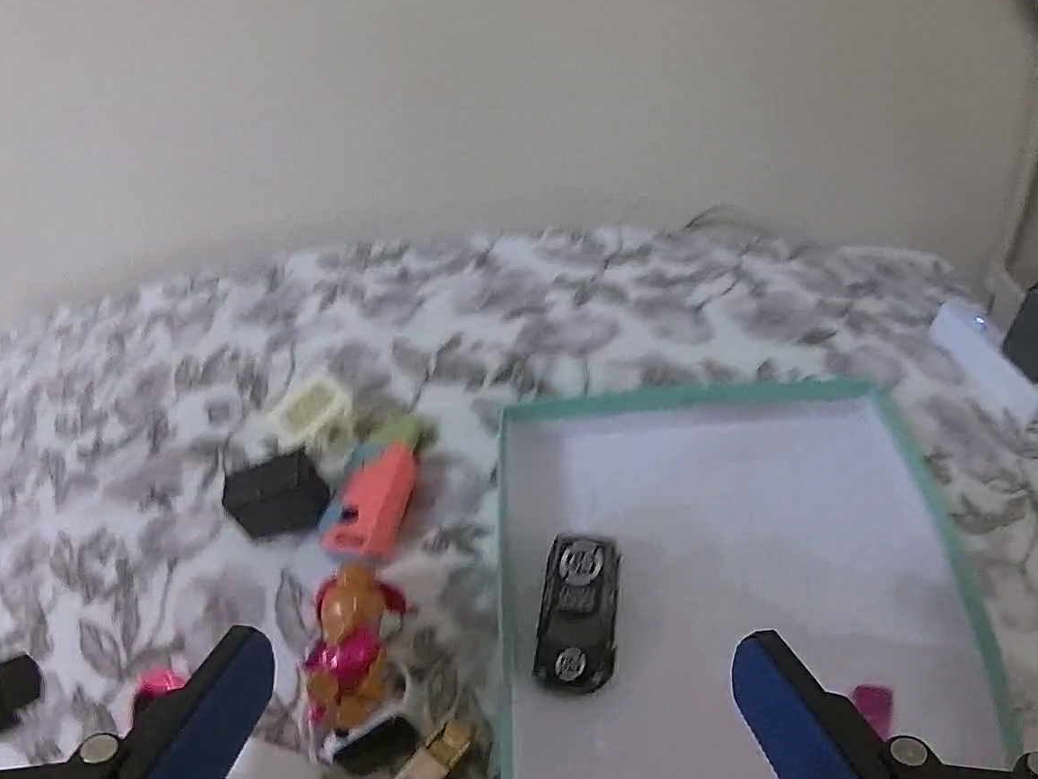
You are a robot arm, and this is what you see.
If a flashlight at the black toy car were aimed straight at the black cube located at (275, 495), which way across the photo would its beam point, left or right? left
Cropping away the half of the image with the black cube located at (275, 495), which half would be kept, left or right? right
